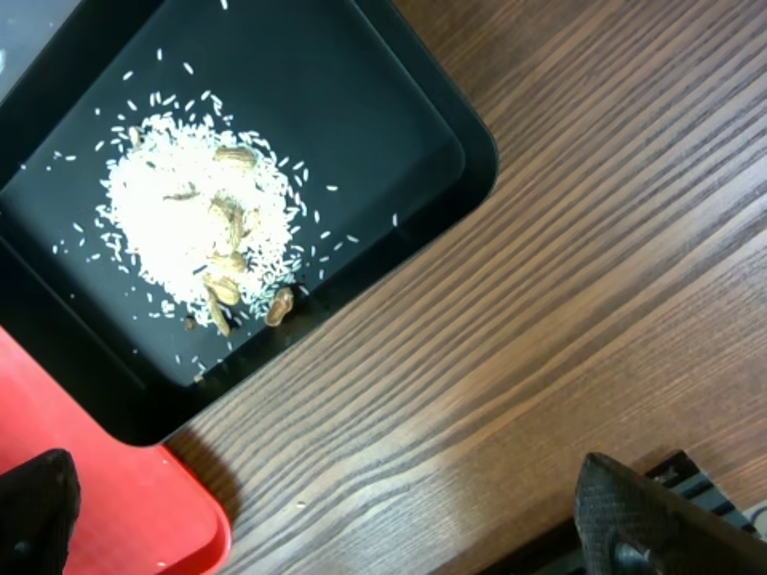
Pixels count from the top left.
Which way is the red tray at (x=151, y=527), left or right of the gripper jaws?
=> Left.
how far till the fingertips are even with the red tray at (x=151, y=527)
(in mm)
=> 201 mm.
